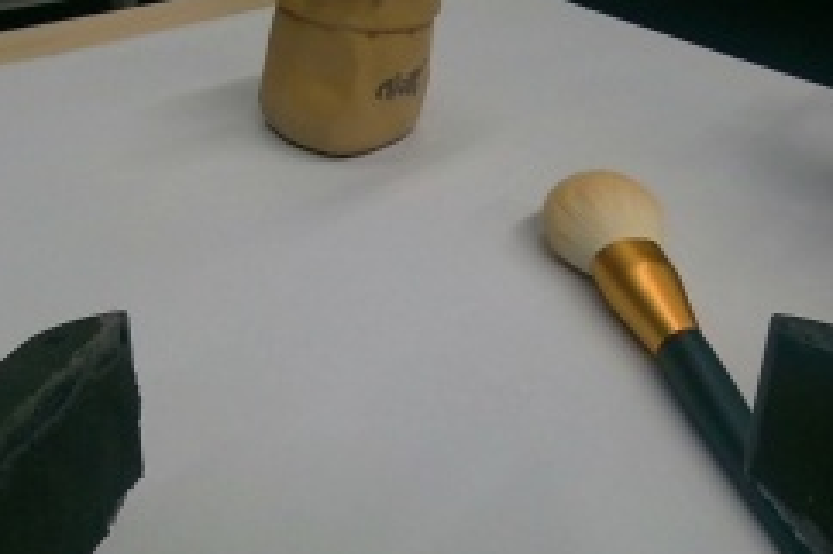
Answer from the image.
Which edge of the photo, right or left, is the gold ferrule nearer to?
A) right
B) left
A
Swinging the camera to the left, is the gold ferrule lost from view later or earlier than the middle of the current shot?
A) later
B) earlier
B
